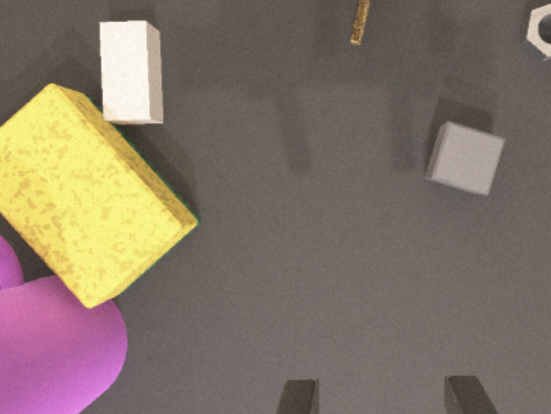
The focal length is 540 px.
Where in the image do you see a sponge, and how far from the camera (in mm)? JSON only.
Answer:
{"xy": [80, 193], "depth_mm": 278}

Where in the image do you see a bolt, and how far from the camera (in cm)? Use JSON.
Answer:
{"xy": [365, 0], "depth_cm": 28.1}

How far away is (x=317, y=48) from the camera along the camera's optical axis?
0.29m

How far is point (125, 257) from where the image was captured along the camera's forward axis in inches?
10.89

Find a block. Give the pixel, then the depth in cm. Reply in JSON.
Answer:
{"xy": [130, 73], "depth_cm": 29.0}

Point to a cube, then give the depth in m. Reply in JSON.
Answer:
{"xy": [465, 158], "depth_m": 0.257}

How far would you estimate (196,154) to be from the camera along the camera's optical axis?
30.7cm

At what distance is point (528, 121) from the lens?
0.28m

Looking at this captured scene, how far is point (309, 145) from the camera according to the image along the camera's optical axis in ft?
0.98

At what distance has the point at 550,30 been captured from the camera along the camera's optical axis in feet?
0.90

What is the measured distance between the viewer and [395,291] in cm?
29.5

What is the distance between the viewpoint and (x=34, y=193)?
0.28 meters

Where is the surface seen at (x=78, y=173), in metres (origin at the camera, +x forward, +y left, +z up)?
(0.278, 0.092, 0.016)

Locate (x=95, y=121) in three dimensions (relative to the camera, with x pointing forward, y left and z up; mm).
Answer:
(287, 88, 43)
